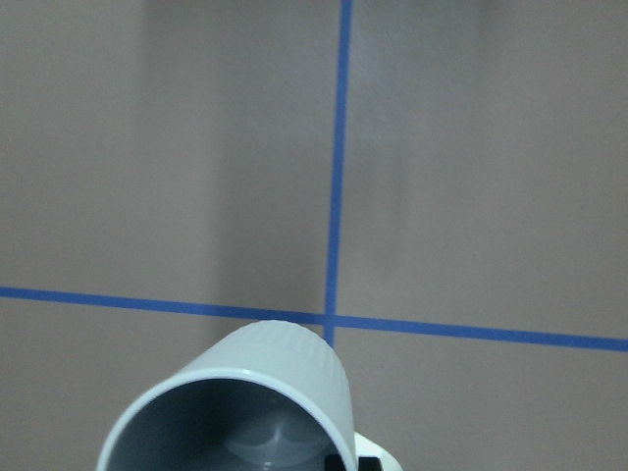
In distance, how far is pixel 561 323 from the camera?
1.282 feet

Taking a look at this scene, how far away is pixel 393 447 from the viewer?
0.405 m

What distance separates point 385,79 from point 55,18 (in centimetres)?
34.0

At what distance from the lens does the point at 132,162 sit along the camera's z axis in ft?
1.453

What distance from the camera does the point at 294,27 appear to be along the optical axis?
428 mm

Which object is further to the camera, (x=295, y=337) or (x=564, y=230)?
(x=564, y=230)

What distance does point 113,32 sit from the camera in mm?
451

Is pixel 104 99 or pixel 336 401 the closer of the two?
pixel 336 401

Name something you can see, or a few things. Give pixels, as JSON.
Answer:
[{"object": "cup", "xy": [241, 412]}]

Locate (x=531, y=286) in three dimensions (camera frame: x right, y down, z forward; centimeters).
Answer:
(18.8, 4.5, 39.5)

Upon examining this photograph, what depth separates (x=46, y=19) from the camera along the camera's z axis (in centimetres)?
46.0

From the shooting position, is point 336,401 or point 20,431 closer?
point 336,401

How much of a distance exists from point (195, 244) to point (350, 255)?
14.8 centimetres

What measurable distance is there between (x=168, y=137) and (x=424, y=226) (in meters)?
0.257

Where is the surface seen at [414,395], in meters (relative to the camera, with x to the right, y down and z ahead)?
(0.089, 0.144, 0.404)

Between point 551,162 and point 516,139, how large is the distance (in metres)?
0.036

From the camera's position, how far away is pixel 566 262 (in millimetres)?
392

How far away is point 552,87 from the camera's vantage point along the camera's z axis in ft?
1.305
